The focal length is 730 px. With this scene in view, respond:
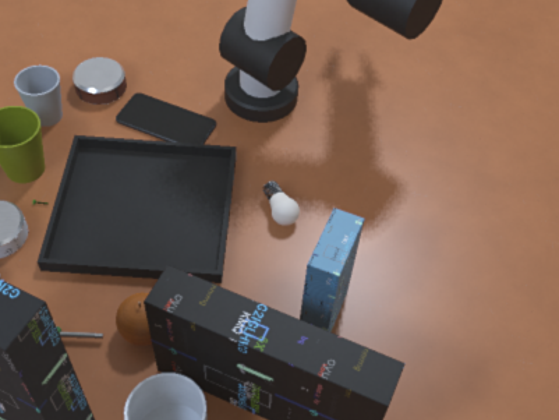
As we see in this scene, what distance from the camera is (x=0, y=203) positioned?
1050 millimetres

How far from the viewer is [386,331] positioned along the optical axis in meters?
0.99

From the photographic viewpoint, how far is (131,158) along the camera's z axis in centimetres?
115.6

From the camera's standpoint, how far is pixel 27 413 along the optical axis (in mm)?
756

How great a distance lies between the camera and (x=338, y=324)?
3.258ft

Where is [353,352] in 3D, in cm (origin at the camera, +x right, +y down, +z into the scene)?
(7.9, 15.2, 77.3)

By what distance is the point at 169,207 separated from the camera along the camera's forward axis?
110.0 centimetres

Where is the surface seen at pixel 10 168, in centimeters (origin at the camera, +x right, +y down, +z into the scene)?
(-39.5, -6.1, 108.3)

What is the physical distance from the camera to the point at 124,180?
112.7 centimetres

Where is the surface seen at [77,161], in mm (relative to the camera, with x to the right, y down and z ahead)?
(-315, -76, 1147)

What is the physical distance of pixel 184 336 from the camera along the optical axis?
2.703ft

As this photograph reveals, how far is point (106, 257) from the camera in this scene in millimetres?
1039
